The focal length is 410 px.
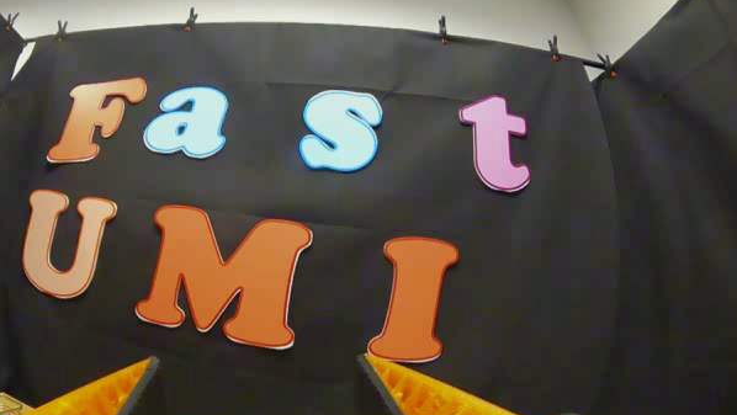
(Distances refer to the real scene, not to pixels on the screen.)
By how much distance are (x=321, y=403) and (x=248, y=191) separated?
0.505m

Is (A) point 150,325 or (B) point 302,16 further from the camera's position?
(B) point 302,16

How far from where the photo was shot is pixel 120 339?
0.695 metres

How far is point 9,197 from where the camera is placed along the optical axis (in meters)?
0.759

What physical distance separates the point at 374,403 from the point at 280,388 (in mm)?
683

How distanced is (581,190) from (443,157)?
0.359m

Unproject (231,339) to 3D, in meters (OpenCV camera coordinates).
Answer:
(-0.253, 0.290, 0.713)

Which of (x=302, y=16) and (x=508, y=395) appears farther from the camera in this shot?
(x=302, y=16)

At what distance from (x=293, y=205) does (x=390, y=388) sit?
27.58 inches

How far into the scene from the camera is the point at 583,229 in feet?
2.771

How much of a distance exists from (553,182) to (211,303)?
79.7 centimetres

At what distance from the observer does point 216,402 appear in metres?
0.675

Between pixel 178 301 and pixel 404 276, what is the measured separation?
455 mm

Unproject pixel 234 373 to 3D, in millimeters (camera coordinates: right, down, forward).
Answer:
(-240, 368, 696)

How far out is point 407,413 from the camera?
0.340 feet

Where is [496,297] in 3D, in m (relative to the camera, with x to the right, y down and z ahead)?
(0.270, 0.198, 0.787)

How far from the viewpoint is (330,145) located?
2.758ft

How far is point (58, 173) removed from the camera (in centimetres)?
78.7

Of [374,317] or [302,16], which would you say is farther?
[302,16]

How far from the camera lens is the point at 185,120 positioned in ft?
2.763

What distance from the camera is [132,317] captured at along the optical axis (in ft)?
2.330
